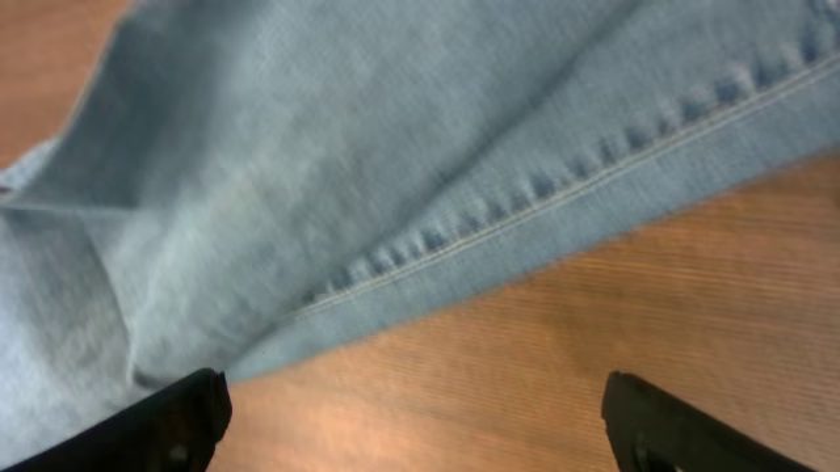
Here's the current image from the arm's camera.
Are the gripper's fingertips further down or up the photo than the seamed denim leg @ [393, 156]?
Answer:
Down.
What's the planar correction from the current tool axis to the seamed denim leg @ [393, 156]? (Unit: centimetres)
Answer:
Left by 0.9 cm / up by 3.1 cm.
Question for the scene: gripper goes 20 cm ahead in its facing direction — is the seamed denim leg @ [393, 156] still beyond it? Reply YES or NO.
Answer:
NO.
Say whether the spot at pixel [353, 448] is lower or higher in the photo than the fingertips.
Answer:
Lower.
